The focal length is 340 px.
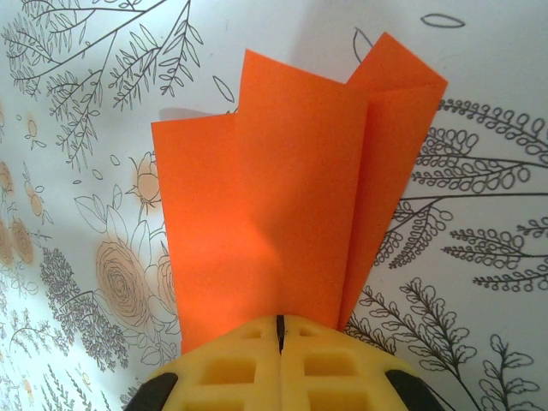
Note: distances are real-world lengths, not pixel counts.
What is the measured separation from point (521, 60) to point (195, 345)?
116mm

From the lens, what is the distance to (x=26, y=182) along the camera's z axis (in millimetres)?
179

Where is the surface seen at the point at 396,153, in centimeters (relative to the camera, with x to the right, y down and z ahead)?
(2.4, -1.0, 6.7)

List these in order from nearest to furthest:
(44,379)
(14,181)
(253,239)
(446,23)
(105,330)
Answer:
1. (446,23)
2. (253,239)
3. (105,330)
4. (14,181)
5. (44,379)

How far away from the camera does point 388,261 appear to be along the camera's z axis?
0.074 metres

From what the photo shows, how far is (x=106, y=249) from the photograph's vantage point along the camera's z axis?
0.144 m

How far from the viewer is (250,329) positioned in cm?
8.1

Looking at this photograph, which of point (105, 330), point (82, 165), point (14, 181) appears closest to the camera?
point (82, 165)

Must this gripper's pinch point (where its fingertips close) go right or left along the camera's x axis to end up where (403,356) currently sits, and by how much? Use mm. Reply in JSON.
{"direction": "right", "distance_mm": 28}

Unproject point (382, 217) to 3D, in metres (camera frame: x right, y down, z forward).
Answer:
(0.023, 0.003, 0.071)

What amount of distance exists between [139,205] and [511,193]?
11.2cm

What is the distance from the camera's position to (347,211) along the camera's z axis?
0.242ft

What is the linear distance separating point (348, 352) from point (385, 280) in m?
0.018

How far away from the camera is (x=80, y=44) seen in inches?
4.83

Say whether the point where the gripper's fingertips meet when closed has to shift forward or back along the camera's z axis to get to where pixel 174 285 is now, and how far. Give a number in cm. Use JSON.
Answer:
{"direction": "forward", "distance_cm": 2.1}

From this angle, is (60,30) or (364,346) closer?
(364,346)

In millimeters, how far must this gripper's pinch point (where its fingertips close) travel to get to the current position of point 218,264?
27

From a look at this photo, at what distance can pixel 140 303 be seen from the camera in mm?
137

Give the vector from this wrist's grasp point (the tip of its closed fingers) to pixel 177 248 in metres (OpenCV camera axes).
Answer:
(-0.033, -0.021, 0.016)

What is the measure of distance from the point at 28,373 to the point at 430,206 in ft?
1.047

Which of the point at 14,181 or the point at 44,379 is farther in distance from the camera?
the point at 44,379

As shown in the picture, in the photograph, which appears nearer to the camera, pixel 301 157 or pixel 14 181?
pixel 301 157

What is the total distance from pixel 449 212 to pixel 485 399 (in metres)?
0.040

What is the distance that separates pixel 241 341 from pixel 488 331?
0.051m

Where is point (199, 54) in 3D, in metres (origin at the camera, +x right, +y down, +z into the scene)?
(-0.021, -0.041, 0.091)

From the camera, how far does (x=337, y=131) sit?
7.0 cm

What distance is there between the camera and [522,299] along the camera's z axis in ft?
0.199
